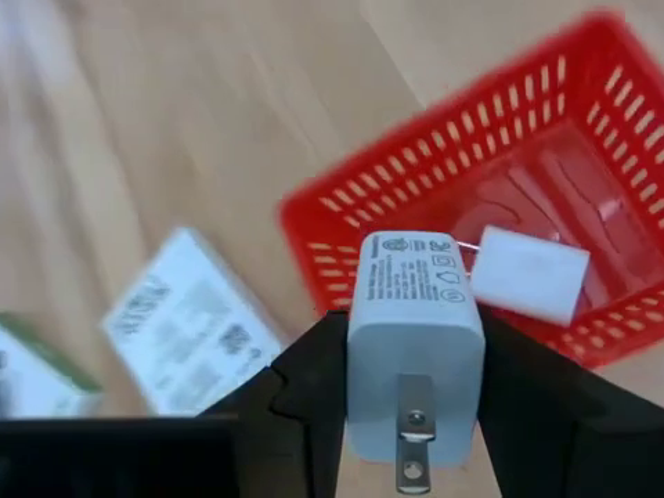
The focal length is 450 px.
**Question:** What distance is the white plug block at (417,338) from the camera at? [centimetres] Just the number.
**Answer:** 8.4

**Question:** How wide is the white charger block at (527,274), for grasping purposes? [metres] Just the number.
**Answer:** 0.043

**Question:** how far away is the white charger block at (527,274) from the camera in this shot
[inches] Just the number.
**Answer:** 7.4

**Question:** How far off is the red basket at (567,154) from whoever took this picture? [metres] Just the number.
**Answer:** 0.213

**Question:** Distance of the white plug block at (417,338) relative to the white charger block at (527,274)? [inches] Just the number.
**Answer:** 4.7

